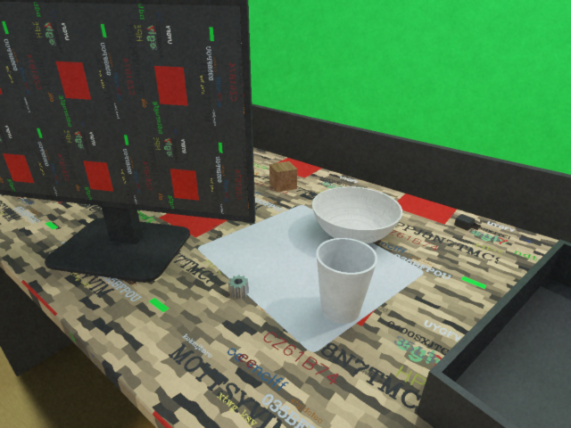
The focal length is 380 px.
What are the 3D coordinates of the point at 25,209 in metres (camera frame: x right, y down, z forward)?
(-0.582, -0.009, 0.844)

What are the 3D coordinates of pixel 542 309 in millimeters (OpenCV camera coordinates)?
(401, 150, 587)

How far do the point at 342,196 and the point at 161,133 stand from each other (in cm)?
40.6

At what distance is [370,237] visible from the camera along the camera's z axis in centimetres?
68.6

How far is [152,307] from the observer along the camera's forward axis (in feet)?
1.925

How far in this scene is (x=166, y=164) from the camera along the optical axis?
0.605 m

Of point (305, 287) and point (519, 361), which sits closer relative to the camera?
point (519, 361)

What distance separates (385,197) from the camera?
2.582 feet

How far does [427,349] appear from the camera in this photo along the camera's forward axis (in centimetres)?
52.2

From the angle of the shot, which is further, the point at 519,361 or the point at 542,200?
the point at 542,200

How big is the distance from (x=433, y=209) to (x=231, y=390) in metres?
0.613

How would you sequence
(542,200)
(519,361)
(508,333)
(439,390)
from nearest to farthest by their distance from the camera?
(439,390), (519,361), (508,333), (542,200)

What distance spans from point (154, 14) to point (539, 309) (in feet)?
2.320

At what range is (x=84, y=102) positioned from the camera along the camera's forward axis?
0.578m

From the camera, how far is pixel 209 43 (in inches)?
19.68

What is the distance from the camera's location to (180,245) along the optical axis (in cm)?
71.7

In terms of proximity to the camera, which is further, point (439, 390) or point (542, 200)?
point (542, 200)

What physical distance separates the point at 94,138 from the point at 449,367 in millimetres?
601

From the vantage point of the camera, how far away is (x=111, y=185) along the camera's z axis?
646mm

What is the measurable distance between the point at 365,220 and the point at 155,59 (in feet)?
1.657

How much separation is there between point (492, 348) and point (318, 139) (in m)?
0.743

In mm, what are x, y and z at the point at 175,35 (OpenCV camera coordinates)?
(-147, -239, 503)

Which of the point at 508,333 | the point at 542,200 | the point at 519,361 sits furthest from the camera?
the point at 542,200
